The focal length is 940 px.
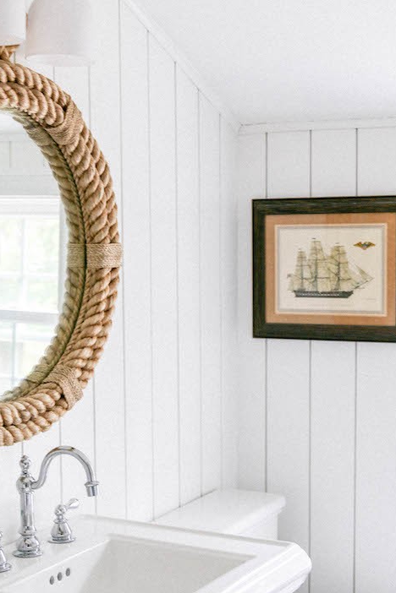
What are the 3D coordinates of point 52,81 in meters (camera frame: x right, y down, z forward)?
(-0.29, -0.42, 1.85)

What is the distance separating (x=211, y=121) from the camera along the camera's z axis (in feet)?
8.60

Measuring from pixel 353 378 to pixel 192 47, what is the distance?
3.34 ft

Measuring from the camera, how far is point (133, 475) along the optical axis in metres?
2.23

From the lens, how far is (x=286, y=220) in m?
2.71

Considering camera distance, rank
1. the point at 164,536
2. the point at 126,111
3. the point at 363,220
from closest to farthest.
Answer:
1. the point at 164,536
2. the point at 126,111
3. the point at 363,220

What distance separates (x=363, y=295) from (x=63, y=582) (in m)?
1.27

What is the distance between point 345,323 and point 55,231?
104cm

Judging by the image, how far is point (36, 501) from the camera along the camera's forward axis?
188 centimetres

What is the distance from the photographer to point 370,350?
8.66 feet

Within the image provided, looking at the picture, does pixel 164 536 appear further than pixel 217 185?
No

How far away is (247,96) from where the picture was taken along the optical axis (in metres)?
2.58

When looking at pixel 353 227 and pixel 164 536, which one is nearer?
pixel 164 536

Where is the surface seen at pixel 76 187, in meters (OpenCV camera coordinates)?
(-0.25, -0.23, 1.95)

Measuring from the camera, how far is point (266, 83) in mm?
2495

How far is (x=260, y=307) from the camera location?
2.75 meters

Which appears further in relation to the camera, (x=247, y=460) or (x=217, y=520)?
(x=247, y=460)

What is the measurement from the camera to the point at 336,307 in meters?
2.65

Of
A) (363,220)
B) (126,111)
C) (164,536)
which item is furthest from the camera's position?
(363,220)

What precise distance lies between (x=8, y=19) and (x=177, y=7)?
714 millimetres

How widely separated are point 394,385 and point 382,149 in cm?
66

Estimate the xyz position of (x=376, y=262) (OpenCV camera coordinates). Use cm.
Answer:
(50, -10, 261)

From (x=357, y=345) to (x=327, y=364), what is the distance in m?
0.11
